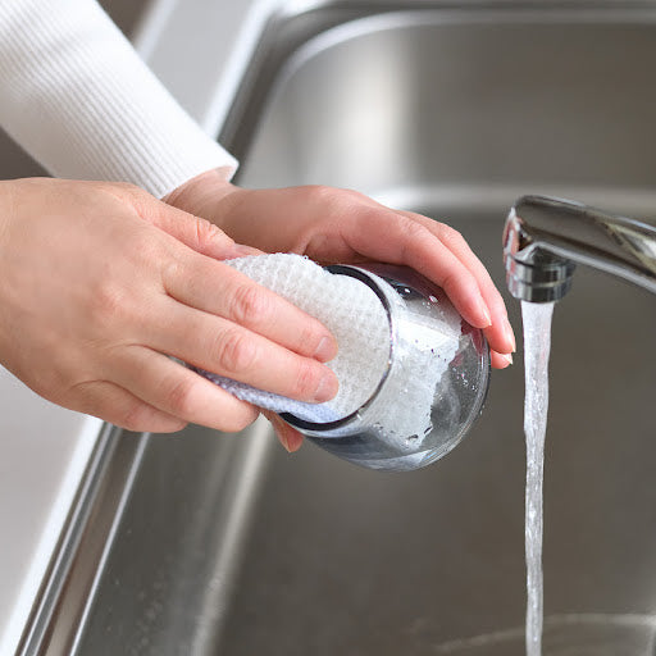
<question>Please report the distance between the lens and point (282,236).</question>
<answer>It's 69.0 centimetres away.</answer>
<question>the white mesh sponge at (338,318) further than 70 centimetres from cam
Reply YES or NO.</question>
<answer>NO</answer>
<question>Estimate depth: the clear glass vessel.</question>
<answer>The depth is 57.5 centimetres.</answer>
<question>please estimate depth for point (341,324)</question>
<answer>It's about 57.3 centimetres away.</answer>
